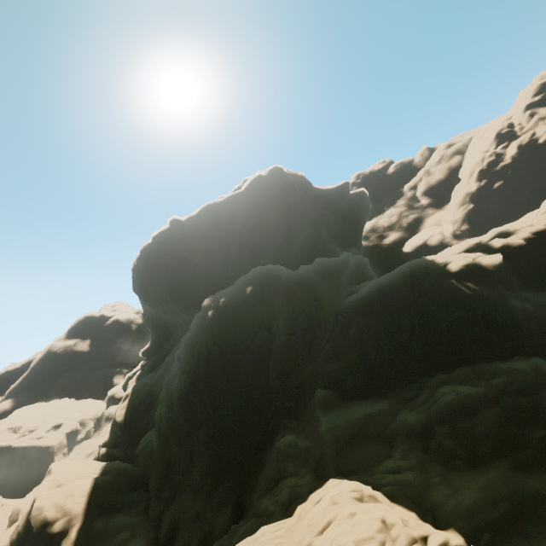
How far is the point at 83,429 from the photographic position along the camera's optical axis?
221 feet

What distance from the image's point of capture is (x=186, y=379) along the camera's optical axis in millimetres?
23312

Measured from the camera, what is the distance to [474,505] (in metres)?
11.5

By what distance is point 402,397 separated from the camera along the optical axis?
66.5ft

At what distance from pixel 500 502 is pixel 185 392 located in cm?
2075

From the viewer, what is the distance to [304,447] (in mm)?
17609

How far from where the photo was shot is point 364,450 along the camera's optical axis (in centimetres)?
1638

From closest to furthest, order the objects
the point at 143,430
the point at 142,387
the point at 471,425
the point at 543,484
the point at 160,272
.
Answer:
the point at 543,484 → the point at 471,425 → the point at 143,430 → the point at 142,387 → the point at 160,272

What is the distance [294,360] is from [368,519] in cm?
1398

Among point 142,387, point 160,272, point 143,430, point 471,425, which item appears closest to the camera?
point 471,425

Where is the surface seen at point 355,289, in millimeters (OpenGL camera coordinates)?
(9297, -1879, -30828)

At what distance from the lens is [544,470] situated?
495 inches

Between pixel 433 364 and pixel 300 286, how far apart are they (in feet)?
42.3

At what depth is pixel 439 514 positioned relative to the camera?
11.3m

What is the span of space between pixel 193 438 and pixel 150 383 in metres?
22.3

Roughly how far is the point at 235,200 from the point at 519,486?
1740 inches

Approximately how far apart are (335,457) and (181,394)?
1369 cm

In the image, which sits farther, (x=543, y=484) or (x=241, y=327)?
(x=241, y=327)

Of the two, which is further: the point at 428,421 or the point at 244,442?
the point at 244,442

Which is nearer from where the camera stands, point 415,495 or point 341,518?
point 341,518

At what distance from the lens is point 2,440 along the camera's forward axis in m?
60.2

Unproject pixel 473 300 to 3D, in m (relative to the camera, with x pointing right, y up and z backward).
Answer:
(15.73, -2.18, -21.47)

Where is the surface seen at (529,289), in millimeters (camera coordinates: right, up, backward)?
(22640, -1469, -24109)
